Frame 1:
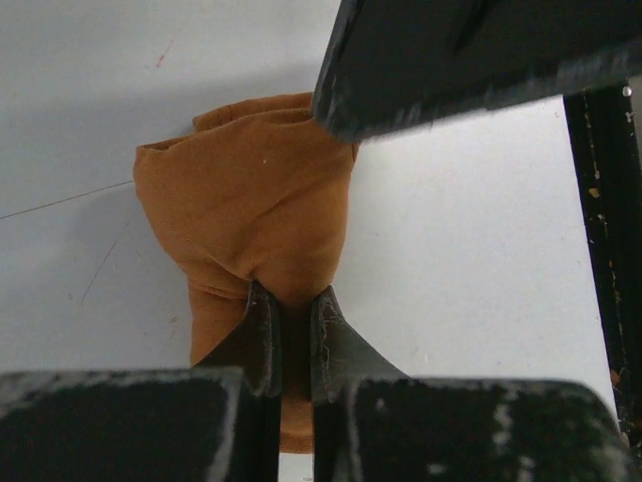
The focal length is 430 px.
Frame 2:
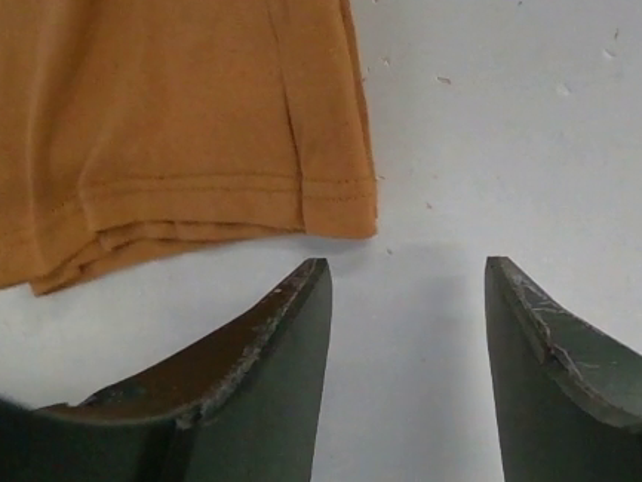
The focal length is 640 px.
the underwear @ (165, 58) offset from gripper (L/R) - 81 mm left
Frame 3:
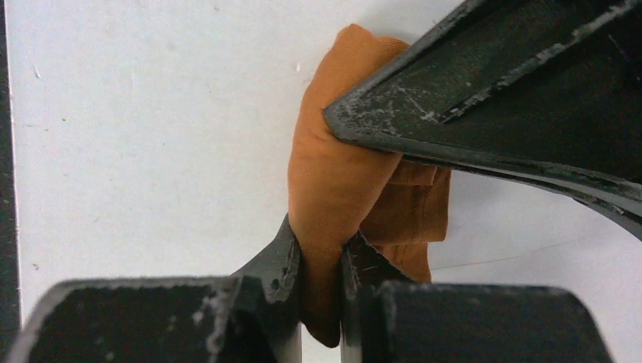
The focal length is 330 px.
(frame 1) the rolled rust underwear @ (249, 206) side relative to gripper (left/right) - left
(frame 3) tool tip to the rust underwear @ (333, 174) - 47 mm
